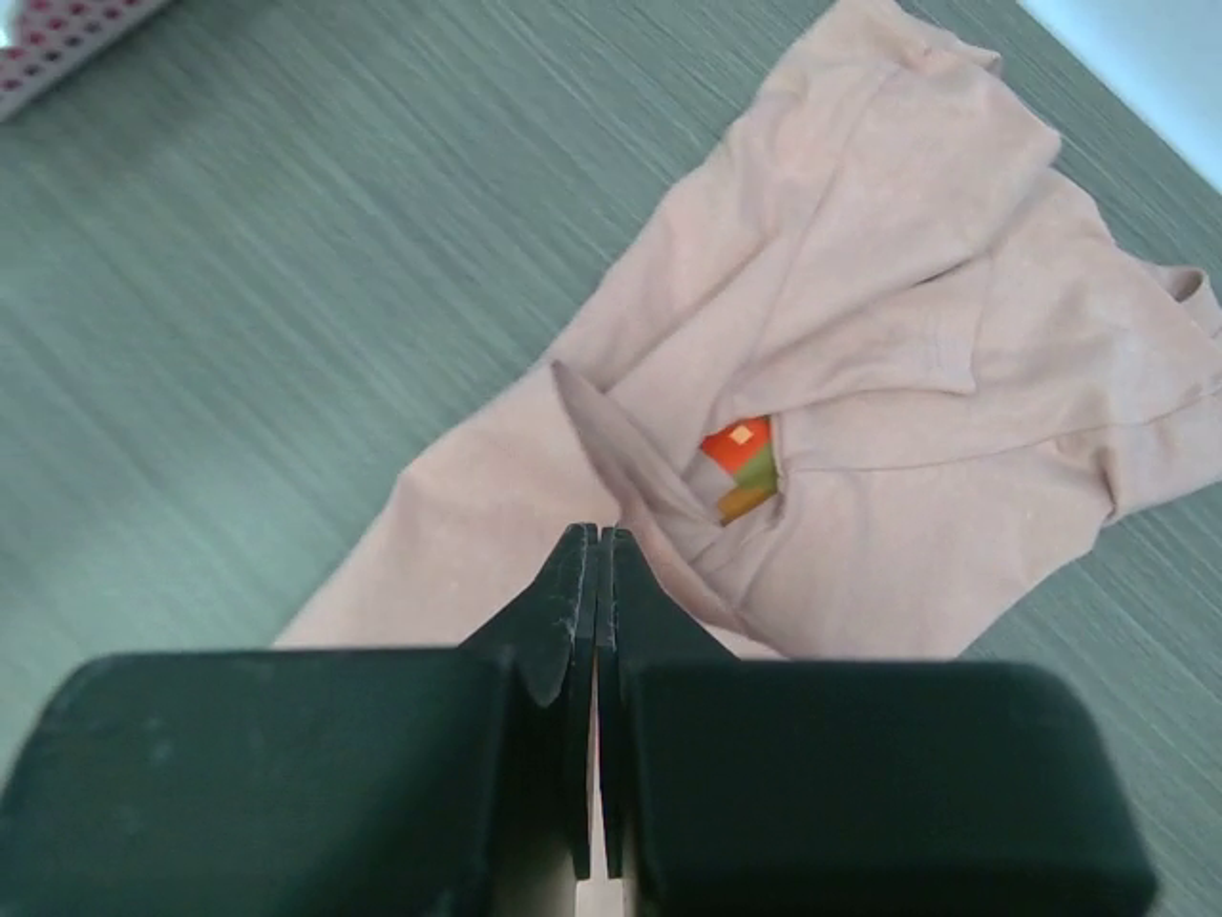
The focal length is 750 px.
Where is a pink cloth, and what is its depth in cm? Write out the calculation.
Location: (881, 276)
Edge pixels: (588, 304), (963, 647)
Size in the image = sqrt((963 - 588)^2 + (647 - 304)^2) = 508 px
Real size: about 22.4 cm
Depth = focal length * real size / size in the image = 750 * 22.4 / 508 = 33.1 cm
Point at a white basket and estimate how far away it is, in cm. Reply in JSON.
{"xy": [62, 33], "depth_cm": 31.1}
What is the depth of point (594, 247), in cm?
34.9
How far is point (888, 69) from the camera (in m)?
0.36
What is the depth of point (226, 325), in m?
0.33
